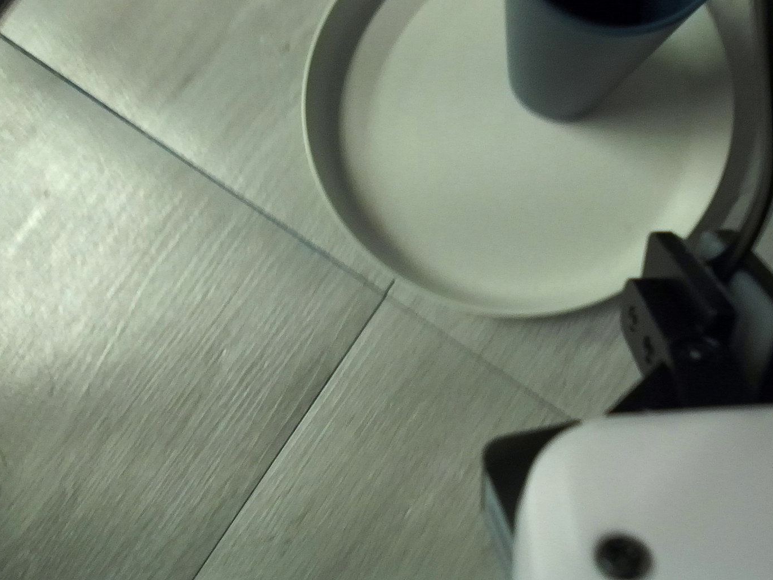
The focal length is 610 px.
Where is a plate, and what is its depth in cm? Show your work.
Pixel: (506, 203)
Opposite edges: (303, 110), (719, 182)
Span in the image = √((719 - 303)² + (182 - 110)²) = 422 px
Actual span ≈ 24.4 cm
Depth = focal length × actual span / span in the image = 610 × 24.4 / 422 = 35.3 cm
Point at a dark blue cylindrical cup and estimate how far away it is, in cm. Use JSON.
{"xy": [570, 55], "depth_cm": 25.4}
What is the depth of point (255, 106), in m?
0.380
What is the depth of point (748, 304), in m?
0.129
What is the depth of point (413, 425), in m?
0.365
